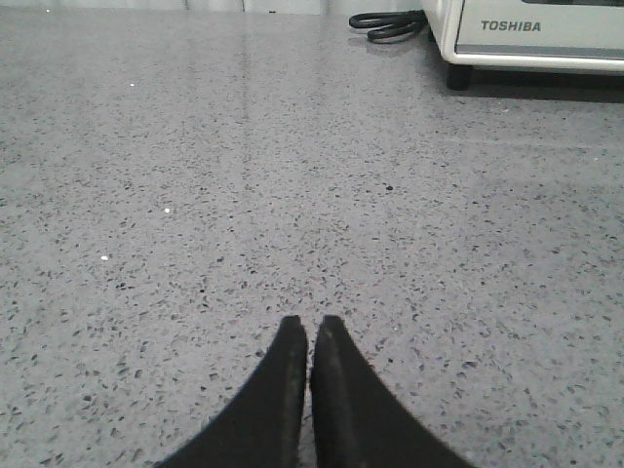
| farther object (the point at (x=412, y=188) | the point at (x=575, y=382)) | the point at (x=412, y=188) |
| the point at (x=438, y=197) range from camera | 25 centimeters |
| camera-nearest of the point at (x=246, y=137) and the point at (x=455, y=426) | the point at (x=455, y=426) |
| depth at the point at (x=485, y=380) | 16 centimeters |
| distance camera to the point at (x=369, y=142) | 31 centimeters |
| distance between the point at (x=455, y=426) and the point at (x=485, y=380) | 2 centimeters |
